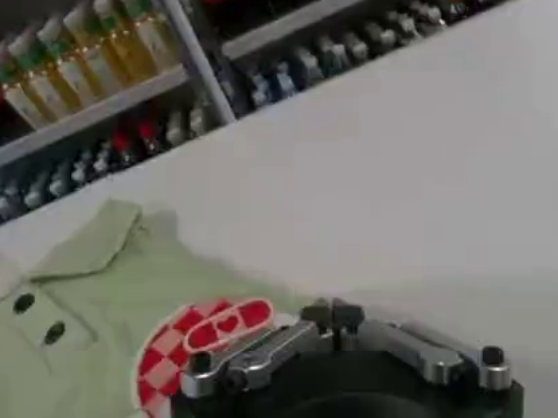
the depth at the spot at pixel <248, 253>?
31.4 centimetres
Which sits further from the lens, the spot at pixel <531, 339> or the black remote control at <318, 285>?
I can't tell, because I don't see any black remote control.
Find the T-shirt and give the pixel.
<59, 355>
